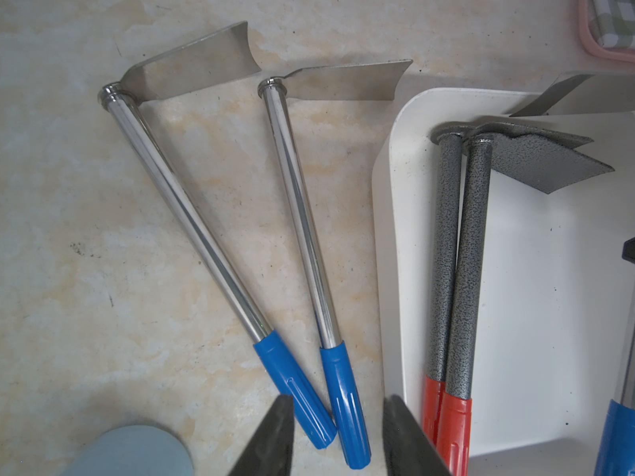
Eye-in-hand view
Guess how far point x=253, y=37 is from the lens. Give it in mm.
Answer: approximately 277 millimeters
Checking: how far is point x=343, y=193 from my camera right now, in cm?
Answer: approximately 27.9 centimeters
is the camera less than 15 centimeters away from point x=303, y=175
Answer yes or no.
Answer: no
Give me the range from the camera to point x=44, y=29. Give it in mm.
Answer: approximately 255 millimeters
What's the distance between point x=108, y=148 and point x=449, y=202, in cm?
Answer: approximately 32.5 centimeters
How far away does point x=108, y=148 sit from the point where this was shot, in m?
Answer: approximately 0.256 meters
